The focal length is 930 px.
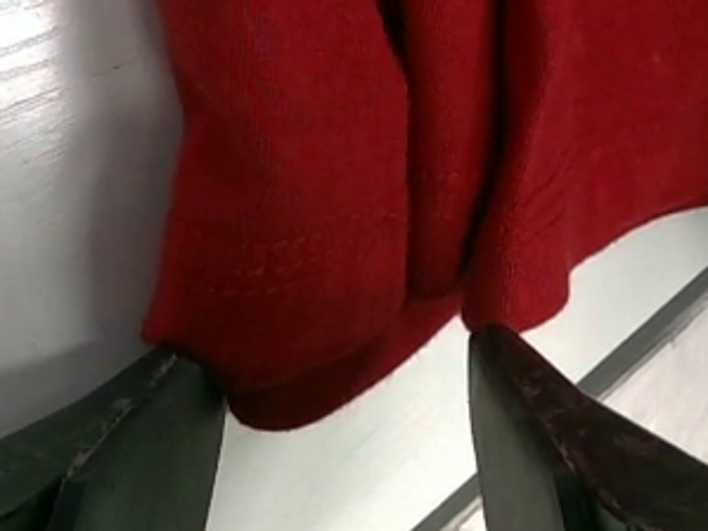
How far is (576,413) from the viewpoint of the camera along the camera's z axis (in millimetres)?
102

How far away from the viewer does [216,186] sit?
126mm

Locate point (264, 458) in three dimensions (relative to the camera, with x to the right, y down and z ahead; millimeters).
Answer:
(-16, 35, 169)

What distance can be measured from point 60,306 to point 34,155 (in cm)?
2.2

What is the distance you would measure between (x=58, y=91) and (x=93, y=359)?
0.132 feet

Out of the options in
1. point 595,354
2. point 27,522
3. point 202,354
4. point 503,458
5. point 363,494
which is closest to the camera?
point 27,522

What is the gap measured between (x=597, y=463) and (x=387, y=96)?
0.07m

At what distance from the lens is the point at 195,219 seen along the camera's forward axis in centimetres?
12.8

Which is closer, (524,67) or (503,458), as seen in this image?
(503,458)

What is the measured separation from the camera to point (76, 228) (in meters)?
0.13

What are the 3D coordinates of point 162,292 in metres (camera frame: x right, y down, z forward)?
(-0.027, 0.004, 0.133)

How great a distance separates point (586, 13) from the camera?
0.17 m

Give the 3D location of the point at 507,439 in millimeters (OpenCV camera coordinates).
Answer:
(18, 20, 108)

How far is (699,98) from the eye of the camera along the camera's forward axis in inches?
8.25

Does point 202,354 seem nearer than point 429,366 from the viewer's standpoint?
Yes

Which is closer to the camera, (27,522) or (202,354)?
(27,522)

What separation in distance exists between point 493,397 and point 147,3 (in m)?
0.07

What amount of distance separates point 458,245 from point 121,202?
0.185 feet

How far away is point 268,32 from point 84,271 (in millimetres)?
42

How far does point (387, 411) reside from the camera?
0.19 m

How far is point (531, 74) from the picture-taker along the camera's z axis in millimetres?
147

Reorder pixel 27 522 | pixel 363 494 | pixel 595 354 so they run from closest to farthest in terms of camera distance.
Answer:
pixel 27 522 < pixel 363 494 < pixel 595 354

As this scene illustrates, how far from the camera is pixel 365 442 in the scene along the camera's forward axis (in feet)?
0.62
